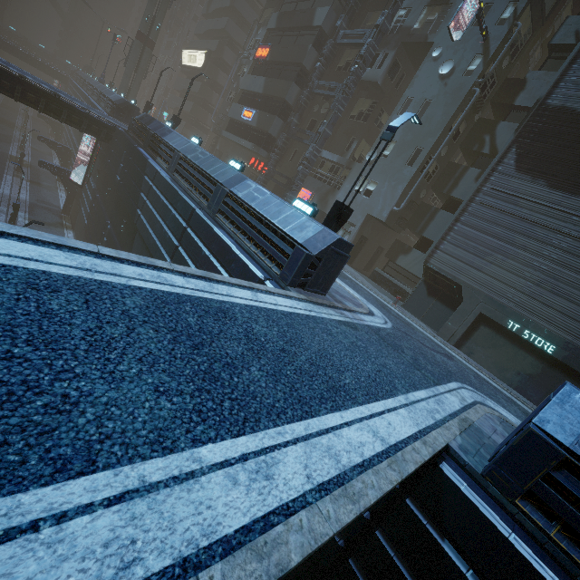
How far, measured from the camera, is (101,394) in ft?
8.49

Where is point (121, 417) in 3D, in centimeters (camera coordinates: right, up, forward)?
(-145, -110, 250)

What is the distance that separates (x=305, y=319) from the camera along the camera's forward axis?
706 centimetres

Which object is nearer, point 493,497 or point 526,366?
point 493,497

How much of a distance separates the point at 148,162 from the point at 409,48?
21199 millimetres

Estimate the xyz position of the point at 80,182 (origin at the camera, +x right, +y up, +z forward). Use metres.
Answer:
(-23.20, 11.87, 32.06)

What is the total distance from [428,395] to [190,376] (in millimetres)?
5894

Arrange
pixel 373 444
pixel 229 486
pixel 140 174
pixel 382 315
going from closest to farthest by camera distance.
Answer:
pixel 229 486
pixel 373 444
pixel 382 315
pixel 140 174

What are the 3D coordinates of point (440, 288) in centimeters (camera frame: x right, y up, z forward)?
(859, 8, 1652)

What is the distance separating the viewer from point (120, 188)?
20.9m

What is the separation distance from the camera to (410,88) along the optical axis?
68.0ft

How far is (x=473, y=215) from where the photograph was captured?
50.3ft

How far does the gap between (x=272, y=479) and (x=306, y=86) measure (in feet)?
103

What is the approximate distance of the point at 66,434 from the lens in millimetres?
2164

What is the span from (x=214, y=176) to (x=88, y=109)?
17801 millimetres

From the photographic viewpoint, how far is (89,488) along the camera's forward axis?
1.96 m

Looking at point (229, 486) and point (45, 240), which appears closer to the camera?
point (229, 486)

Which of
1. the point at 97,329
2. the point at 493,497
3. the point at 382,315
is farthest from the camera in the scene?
the point at 382,315

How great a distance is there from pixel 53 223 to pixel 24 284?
34589 mm

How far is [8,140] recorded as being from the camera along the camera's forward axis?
144 feet

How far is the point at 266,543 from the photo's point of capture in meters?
2.21

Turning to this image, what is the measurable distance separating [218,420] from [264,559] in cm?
123
